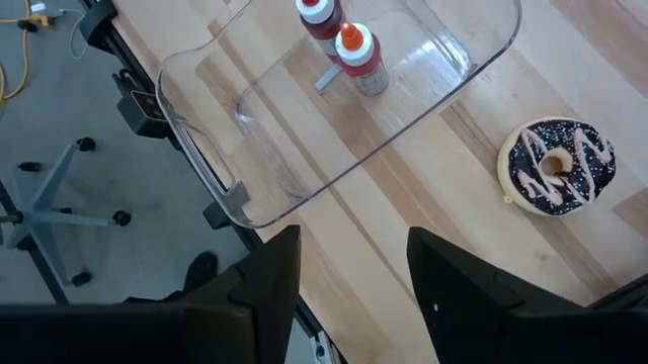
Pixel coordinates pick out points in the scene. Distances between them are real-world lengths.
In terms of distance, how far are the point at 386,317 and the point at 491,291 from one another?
0.301 m

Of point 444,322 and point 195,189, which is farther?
point 195,189

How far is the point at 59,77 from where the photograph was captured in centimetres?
159.0

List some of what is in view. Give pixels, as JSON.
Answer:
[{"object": "clear bin", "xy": [304, 121]}]

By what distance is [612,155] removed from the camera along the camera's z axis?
0.259 meters

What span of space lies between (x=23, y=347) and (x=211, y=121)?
38.0 centimetres

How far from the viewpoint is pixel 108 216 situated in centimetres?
151.9

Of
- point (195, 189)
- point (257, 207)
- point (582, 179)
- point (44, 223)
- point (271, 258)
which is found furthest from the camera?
point (44, 223)

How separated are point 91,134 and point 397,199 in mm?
1698

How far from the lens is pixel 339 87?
347 millimetres

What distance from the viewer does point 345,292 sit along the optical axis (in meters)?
0.351

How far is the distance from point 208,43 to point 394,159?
0.847ft

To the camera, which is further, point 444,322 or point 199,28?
point 199,28

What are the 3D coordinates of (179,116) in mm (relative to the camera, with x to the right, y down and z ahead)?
(-178, -82, 403)

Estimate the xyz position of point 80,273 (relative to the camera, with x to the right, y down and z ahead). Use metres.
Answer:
(-1.161, 0.427, 1.556)

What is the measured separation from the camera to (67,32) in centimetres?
156.4

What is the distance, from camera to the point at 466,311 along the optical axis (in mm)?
71

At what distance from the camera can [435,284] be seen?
8.4 cm
